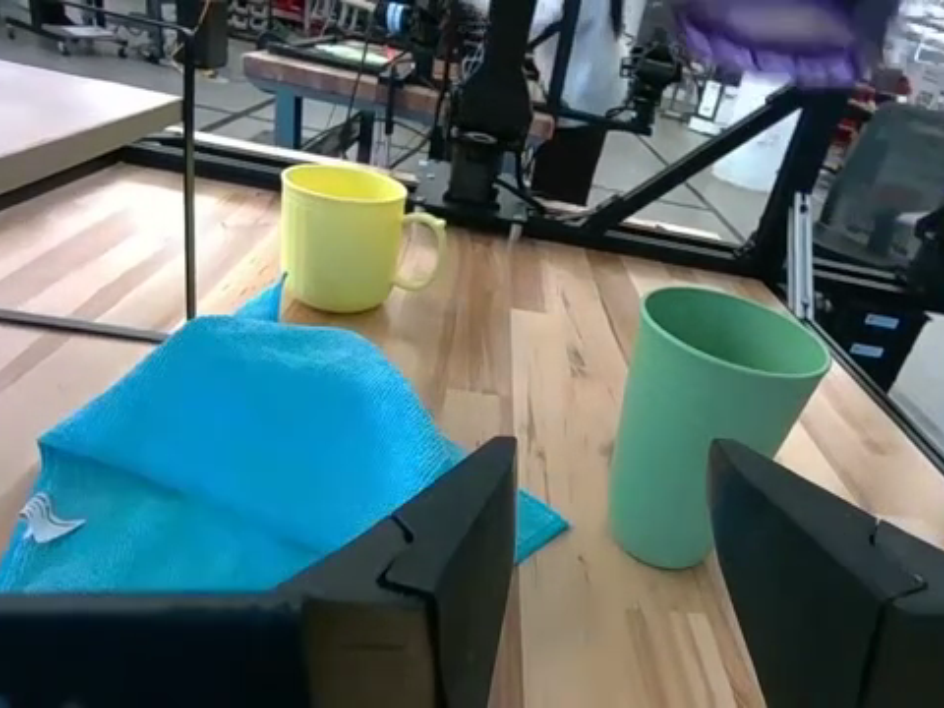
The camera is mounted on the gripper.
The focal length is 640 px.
- Suppose a light puff of air blows the yellow mug slightly toward the camera's left. Do the yellow mug and the green cup end up further apart or closer together?
- Further apart.
- From the viewpoint of someone looking back toward the camera, is the blue cloth located at [260, 441] on their left or right?
- Right.
- To push the green cup away from the yellow mug, which side of the green cup does my hand go on, right or left, from the camera's view?
- Left.
- If the photo is trimmed a little at a time from the bottom, which of the yellow mug or the green cup gets cut off first?
- The green cup.
- If the camera focused exactly on the green cup, would the yellow mug be blurred because it lies in front of the focus or behind the focus?
- Behind the focus.
